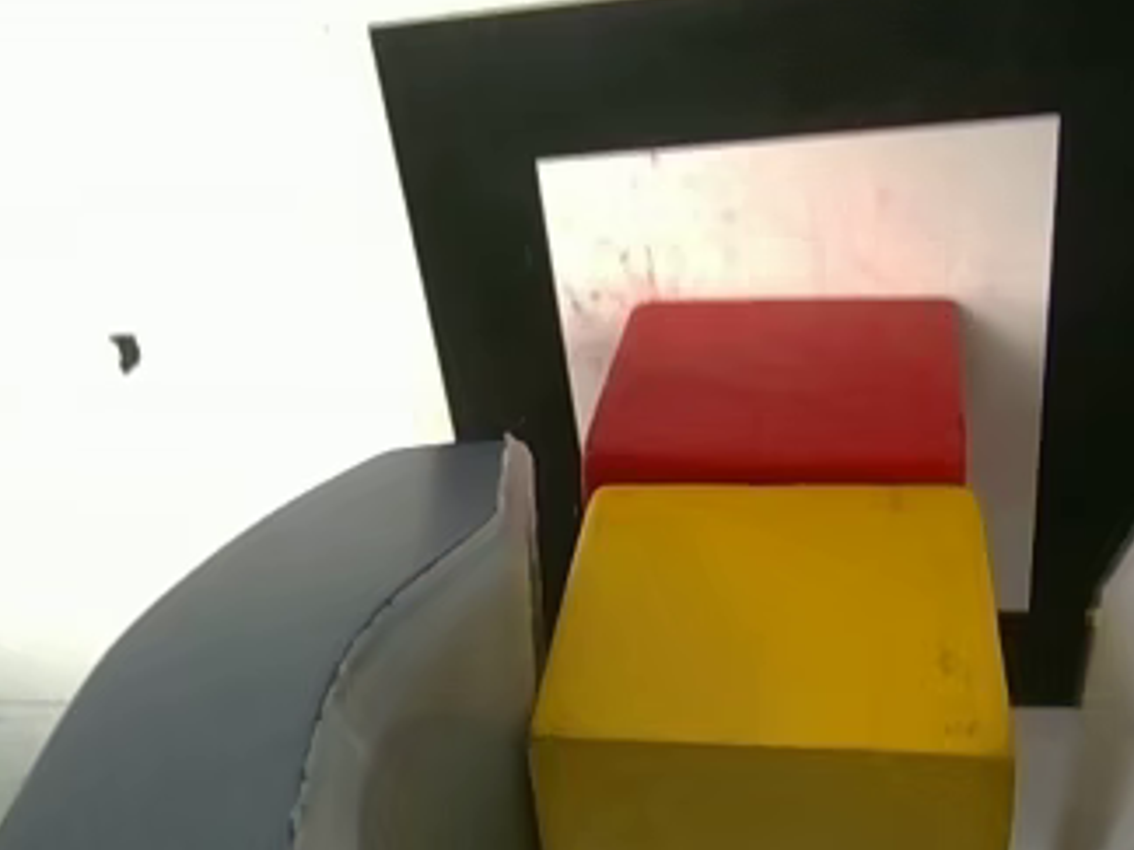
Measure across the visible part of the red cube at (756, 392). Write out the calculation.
Physical size ~ 4.0 cm
Edge pixels: (598, 396), (962, 389)
Apparent size = sqrt((962 - 598)**2 + (396 - 389)**2) = 364 px
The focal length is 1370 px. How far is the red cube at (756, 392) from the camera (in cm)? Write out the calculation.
Distance = focal length * physical size / apparent size = 1370 * 4.0 / 364 = 15.1 cm
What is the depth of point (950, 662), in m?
0.114
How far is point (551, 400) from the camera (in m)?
0.190
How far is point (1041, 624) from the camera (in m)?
0.195
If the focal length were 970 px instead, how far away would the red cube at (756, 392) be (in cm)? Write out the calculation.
Distance = focal length * physical size / apparent size = 970 * 4.0 / 364 = 10.7 cm
